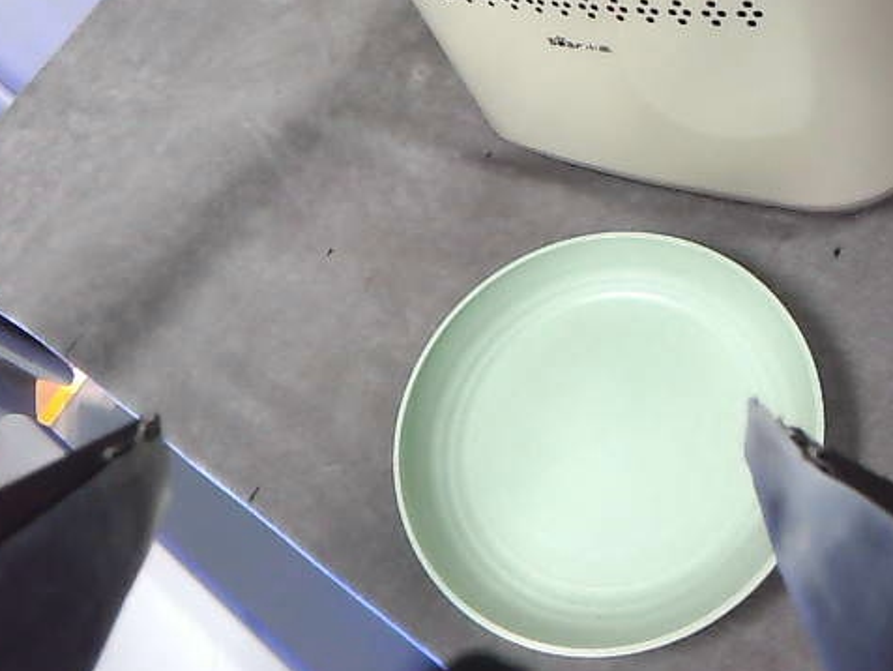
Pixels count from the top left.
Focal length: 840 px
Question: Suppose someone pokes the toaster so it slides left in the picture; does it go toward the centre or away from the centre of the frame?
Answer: Toward the centre.

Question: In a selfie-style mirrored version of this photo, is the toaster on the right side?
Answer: No.

